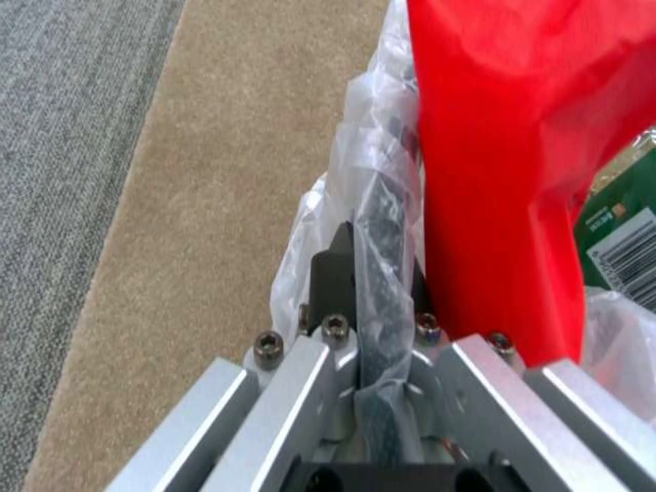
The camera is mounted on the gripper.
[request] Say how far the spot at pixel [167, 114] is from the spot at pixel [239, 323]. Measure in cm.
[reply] 21.9
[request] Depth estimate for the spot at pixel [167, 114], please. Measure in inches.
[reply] 16.1
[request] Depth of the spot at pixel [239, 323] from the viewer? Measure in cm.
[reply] 34.9
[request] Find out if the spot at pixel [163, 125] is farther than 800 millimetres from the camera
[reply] No
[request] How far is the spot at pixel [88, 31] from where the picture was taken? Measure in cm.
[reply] 43.0
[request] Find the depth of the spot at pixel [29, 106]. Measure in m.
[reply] 0.378
